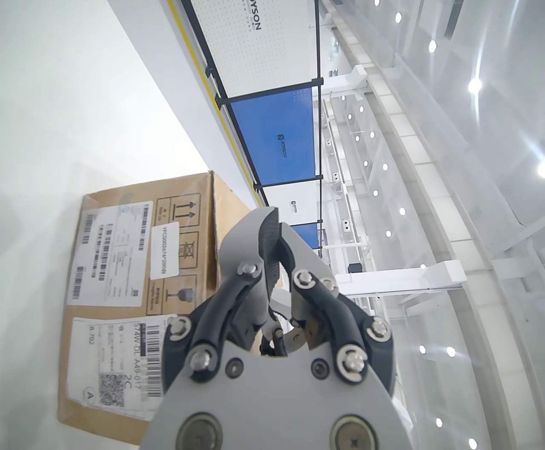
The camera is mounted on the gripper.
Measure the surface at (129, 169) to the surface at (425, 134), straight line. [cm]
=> 647.5 cm
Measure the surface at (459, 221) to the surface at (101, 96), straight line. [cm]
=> 607.9 cm
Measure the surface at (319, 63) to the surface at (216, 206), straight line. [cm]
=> 244.8 cm
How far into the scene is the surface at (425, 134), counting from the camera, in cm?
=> 493.3 cm
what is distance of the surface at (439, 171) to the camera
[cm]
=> 482.0 cm
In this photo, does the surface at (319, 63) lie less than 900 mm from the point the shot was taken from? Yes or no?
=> No
